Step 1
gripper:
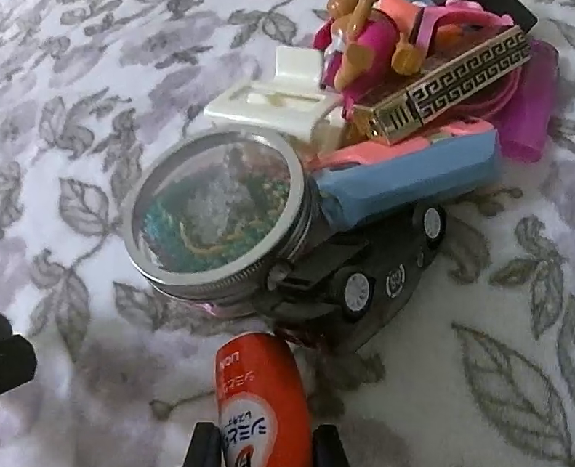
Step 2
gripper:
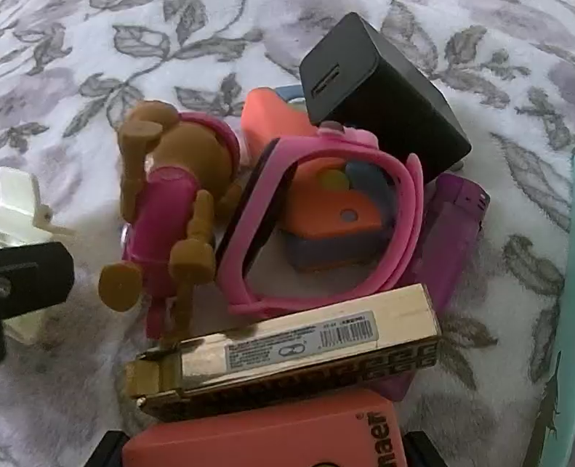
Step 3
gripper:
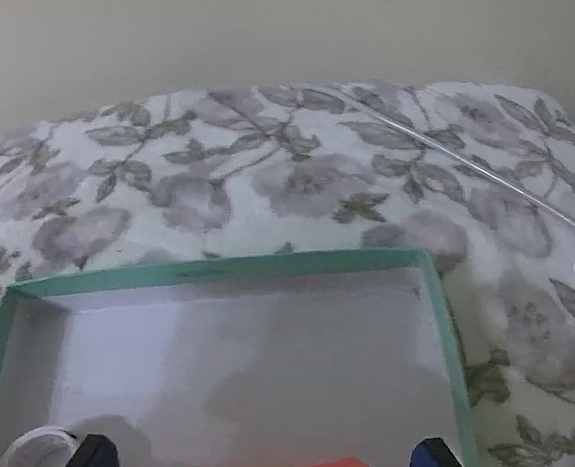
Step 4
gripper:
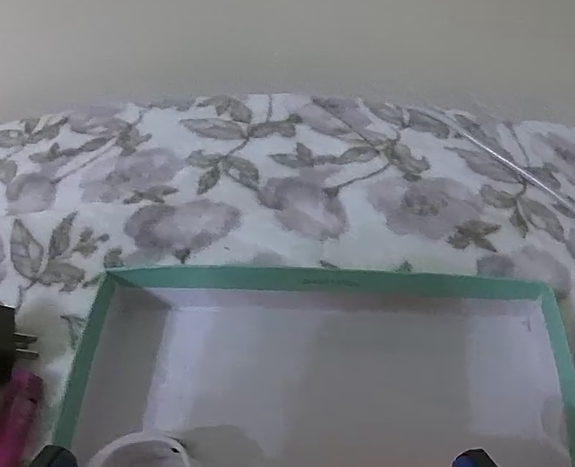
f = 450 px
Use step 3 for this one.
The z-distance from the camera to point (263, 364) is 21.2 cm.
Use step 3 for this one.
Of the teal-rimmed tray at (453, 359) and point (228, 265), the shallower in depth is the teal-rimmed tray at (453, 359).
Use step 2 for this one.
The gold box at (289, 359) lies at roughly 10.3 cm from the camera.
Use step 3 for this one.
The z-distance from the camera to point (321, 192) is 29.0 cm.
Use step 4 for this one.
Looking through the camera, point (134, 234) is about 27.2 cm away.
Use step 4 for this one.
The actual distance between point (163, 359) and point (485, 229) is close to 21.1 cm.
